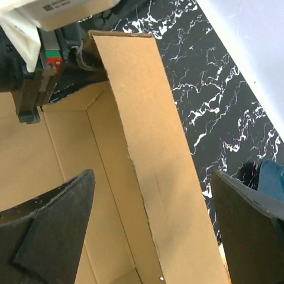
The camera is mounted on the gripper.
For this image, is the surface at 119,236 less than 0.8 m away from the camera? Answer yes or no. yes
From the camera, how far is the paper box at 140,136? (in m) 0.175 m
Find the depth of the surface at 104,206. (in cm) 35.0 cm
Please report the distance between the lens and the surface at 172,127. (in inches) 7.6 in
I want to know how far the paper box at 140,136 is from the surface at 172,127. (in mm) 33 mm
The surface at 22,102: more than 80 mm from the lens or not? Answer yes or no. yes
